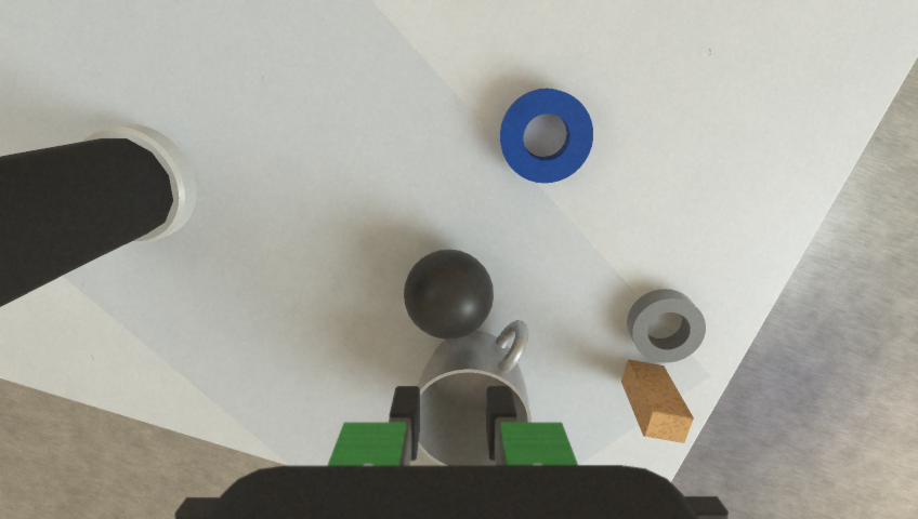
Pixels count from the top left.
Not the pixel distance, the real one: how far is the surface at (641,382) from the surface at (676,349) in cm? 3.8 centimeters
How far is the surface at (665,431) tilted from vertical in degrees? 90 degrees
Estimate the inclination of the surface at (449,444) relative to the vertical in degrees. 3 degrees
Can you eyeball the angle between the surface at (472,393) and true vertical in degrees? 90 degrees
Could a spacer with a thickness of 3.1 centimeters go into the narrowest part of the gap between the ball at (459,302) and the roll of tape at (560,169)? yes
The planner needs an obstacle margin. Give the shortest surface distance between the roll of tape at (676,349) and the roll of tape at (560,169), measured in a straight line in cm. 11.8 centimeters
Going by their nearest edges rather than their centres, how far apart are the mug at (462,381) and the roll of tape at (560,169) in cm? 10.3 centimeters
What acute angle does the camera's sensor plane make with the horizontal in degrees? 20 degrees
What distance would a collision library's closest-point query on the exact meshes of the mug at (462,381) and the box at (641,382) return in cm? 8.0 centimeters
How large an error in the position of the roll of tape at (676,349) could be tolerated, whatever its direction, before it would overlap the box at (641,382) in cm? 1.1 centimeters
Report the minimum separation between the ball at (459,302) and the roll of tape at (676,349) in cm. 11.2 centimeters
